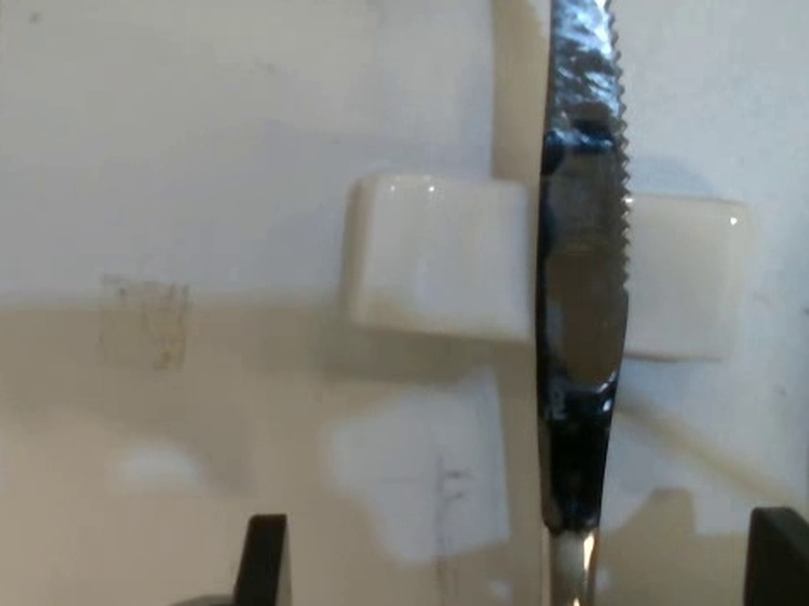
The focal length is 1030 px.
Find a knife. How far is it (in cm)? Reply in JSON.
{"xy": [581, 315], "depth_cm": 19.8}
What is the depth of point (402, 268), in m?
0.203
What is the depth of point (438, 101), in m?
0.213
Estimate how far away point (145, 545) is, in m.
0.227
